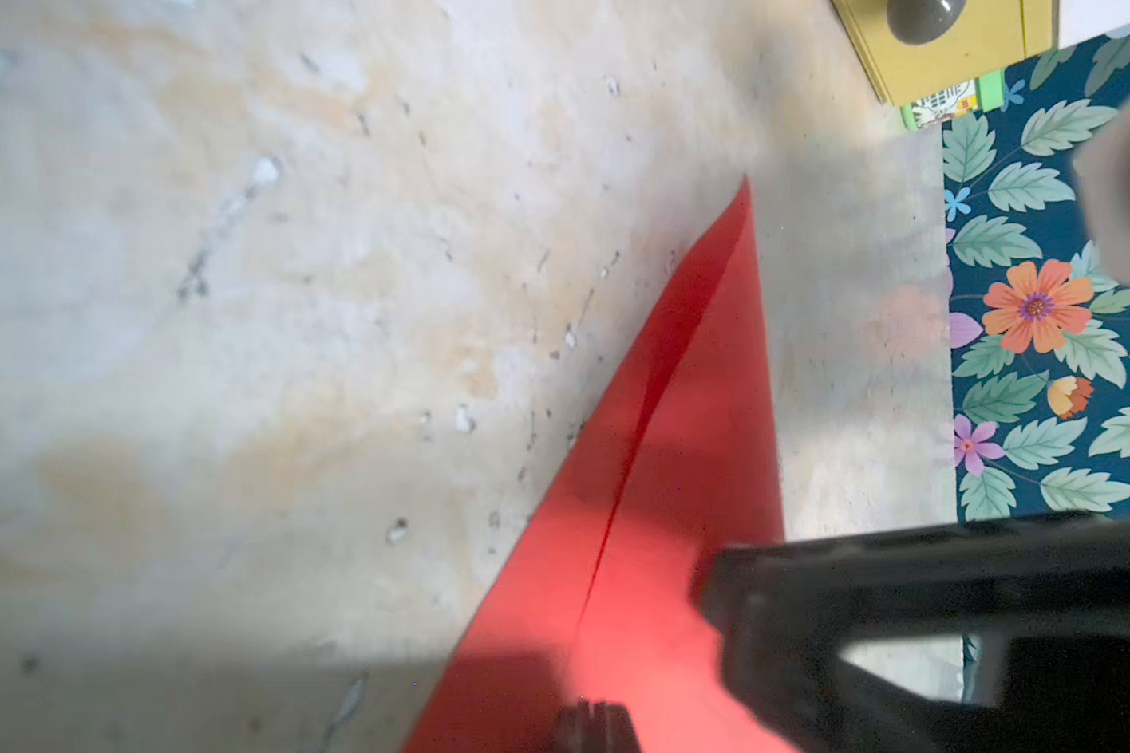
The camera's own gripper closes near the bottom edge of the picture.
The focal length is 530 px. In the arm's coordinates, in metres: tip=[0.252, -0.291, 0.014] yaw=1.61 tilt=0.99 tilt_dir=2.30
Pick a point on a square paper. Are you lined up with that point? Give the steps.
Square paper: at (670, 526)
Where the gripper would land if it went straight down: (585, 720)
Gap right in the image ≈ 0.024 m
Gap up in the image ≈ 0.031 m
Image right, in the arm's axes = (cos(yaw), sin(yaw)) = (cos(1.61), sin(1.61)) = (-0.039, 0.999)
Image up, in the arm's axes = (-sin(yaw), cos(yaw)) = (-0.999, -0.039)
Move = gap right * image right + gap up * image up = 0.024 * (-0.039, 0.999) + 0.031 * (-0.999, -0.039) = (-0.032, 0.023) m
Target = tip + move = (0.252, -0.291) + (-0.032, 0.023) = (0.220, -0.268) m
Distance to move = sqrt((-0.032)^2 + 0.023^2) = 0.039 m
Lined up (within 0.02 m)? 0.039 >= 0.02, so no
